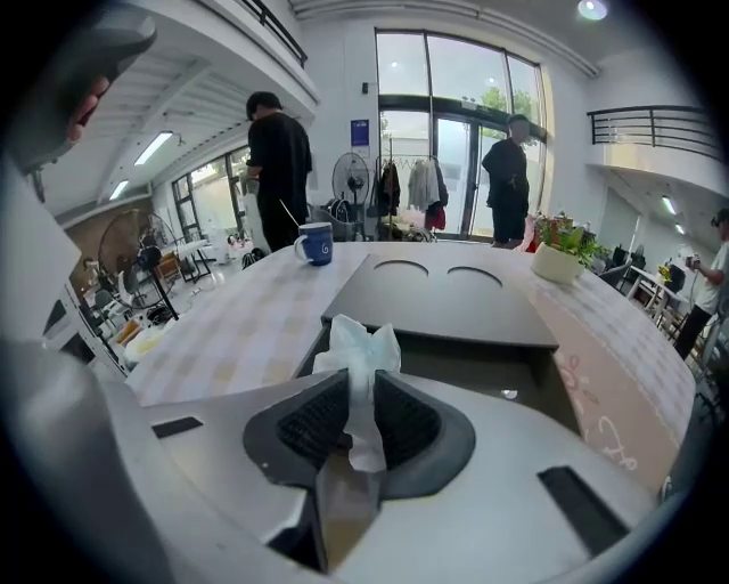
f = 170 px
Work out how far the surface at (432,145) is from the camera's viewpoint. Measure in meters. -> About 2.495 meters
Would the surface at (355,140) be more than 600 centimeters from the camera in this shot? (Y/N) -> N
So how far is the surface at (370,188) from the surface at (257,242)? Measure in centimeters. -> About 236.7 centimeters
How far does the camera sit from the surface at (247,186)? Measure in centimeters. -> About 236.8 centimeters
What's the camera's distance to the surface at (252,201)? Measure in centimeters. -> About 260.2 centimeters
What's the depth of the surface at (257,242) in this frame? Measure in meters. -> About 2.994 meters
